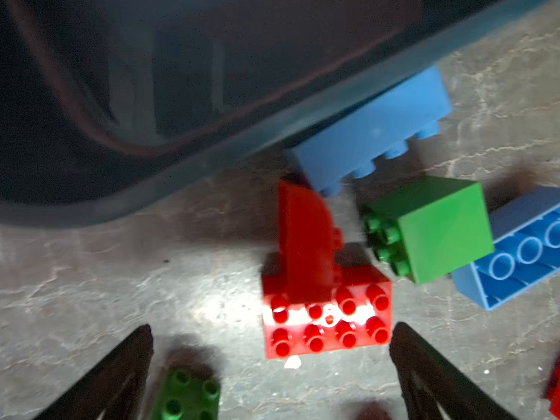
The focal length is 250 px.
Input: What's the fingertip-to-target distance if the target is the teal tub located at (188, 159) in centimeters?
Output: around 7.1 cm
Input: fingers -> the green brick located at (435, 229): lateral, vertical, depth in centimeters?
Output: right: 7.2 cm / up: 2.7 cm / forward: 2.8 cm
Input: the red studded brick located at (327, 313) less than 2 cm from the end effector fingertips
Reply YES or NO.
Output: NO
